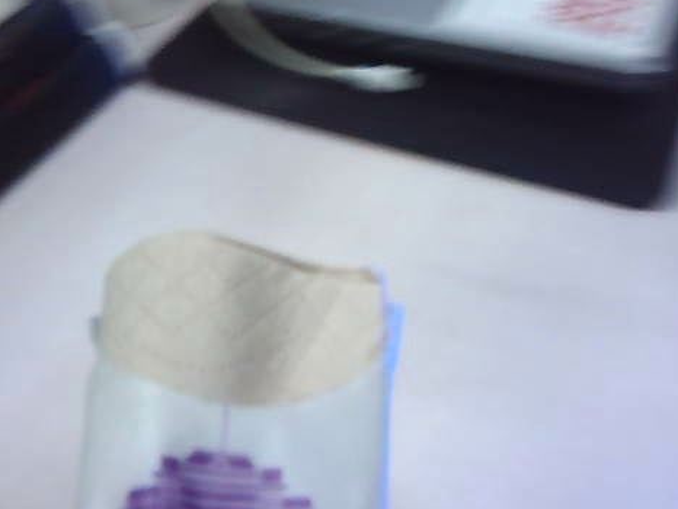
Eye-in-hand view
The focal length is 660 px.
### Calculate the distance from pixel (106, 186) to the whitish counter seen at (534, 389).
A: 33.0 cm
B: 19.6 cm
B

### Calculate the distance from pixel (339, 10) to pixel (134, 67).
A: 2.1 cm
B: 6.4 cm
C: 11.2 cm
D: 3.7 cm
C

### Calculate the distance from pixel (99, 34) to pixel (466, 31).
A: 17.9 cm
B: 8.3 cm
A

